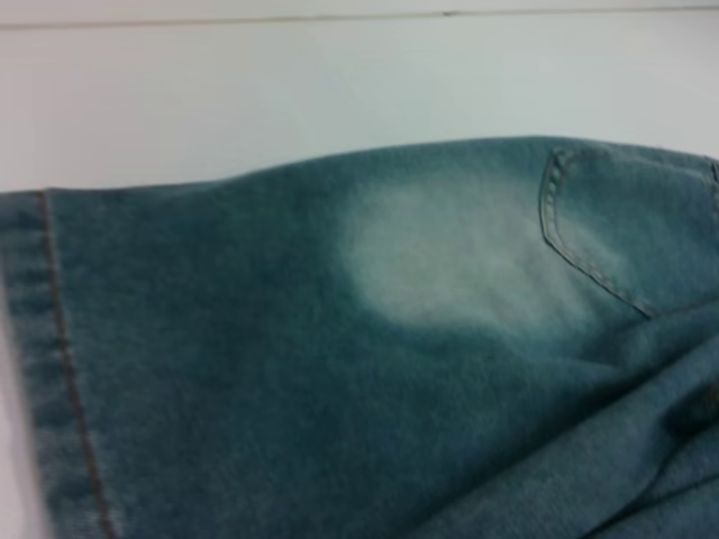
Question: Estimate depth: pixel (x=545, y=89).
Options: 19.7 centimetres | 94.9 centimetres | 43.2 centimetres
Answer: 43.2 centimetres

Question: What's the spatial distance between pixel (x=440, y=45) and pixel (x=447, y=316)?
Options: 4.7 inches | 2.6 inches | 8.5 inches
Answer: 8.5 inches

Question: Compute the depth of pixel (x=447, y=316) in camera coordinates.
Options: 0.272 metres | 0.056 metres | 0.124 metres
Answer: 0.272 metres

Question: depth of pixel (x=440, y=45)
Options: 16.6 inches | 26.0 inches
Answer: 16.6 inches

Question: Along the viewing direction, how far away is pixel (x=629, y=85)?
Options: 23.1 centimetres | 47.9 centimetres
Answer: 47.9 centimetres

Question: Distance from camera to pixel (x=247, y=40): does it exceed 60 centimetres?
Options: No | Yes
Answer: No

